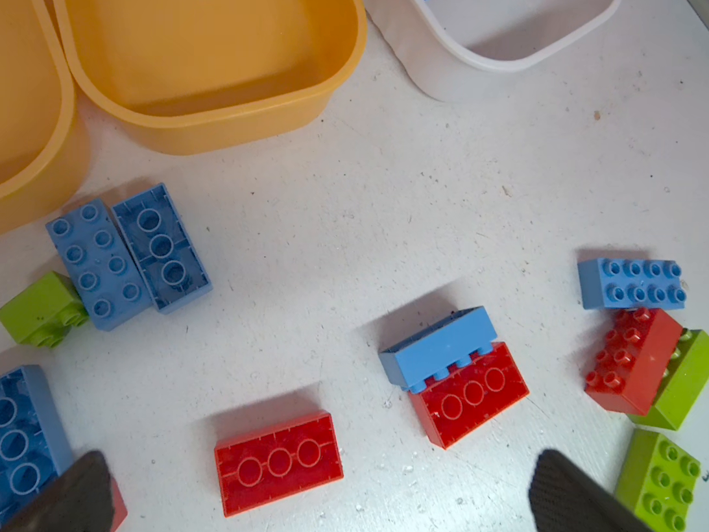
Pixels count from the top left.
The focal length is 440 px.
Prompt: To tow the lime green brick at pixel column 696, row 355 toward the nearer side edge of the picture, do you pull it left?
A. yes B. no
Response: B

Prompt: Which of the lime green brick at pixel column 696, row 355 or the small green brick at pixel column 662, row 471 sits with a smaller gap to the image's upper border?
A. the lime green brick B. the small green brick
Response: A

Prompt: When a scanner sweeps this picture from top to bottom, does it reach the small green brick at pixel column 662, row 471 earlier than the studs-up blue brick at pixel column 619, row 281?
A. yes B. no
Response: B

